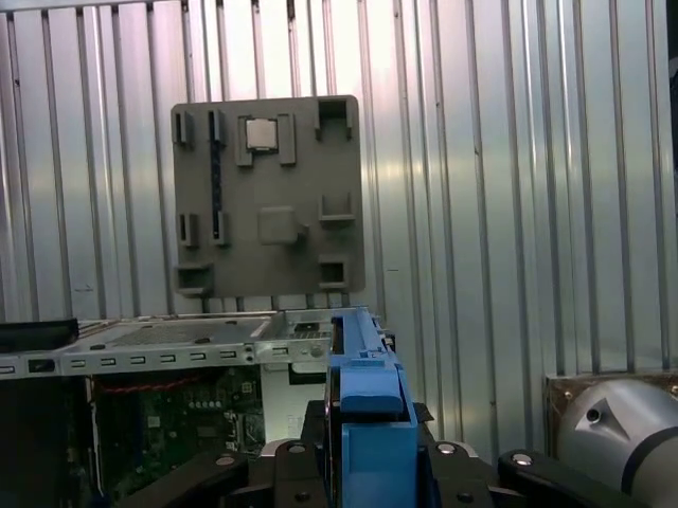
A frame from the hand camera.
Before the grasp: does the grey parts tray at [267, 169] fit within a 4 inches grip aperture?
no
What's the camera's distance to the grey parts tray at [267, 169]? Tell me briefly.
That's 18.2 inches.
